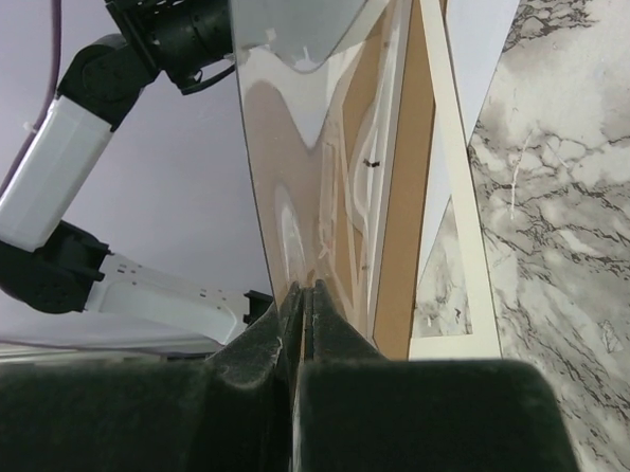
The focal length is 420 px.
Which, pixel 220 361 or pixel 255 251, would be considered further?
pixel 255 251

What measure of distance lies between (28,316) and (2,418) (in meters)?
0.98

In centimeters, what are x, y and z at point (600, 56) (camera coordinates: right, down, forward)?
(10.4, -6.5, 14.6)

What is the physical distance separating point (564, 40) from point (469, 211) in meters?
0.10

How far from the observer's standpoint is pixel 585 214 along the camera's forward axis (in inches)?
6.13

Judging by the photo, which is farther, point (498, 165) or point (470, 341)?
point (470, 341)

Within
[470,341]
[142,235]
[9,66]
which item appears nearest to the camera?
[470,341]

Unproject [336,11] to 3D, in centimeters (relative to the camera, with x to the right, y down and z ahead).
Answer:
(1.7, -18.2, 33.2)

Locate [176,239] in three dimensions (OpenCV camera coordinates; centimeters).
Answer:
(-27.9, 0.8, 84.3)

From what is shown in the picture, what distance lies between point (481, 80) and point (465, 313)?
135 mm

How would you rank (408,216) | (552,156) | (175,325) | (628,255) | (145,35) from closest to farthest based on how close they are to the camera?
(628,255)
(552,156)
(408,216)
(145,35)
(175,325)

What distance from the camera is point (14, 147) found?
0.71 m

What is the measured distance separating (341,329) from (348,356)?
16 millimetres

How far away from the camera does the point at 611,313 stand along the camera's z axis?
0.14 m

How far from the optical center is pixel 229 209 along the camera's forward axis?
82.7 cm

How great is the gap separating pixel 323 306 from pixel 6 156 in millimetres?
818

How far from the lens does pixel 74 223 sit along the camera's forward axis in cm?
79.6

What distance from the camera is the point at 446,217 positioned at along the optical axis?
0.886 ft

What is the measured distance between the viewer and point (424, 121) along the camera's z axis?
29.6cm

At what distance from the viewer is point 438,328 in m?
0.29

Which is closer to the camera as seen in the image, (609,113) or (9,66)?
(609,113)

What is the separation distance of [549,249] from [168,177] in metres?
0.72

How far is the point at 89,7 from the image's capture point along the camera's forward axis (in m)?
0.64
